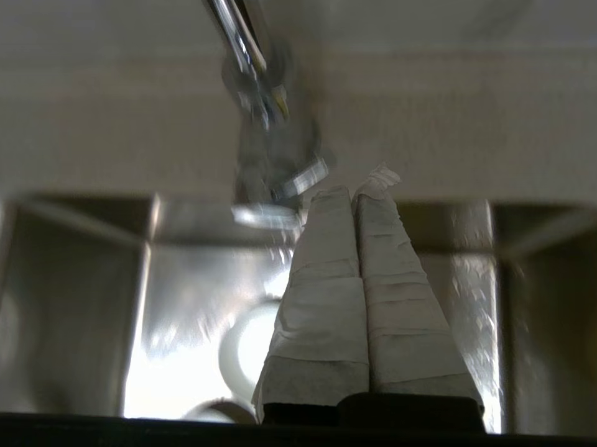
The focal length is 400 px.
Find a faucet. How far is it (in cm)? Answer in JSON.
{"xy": [267, 143], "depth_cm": 26.5}
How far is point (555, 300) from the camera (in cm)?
37.5
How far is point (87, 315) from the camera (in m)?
0.475
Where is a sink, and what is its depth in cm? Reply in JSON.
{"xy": [68, 297], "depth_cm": 44.8}
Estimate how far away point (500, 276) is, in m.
0.494
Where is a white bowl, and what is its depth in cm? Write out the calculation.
Pixel: (242, 353)
Edge pixels: (232, 392), (255, 304)
Size in the image = √((255 - 232)² + (392 - 304)²) = 91 px
True size ≈ 11.0 cm
Depth = focal length · true size / size in the image = 400 · 11.0 / 91 = 48.4 cm
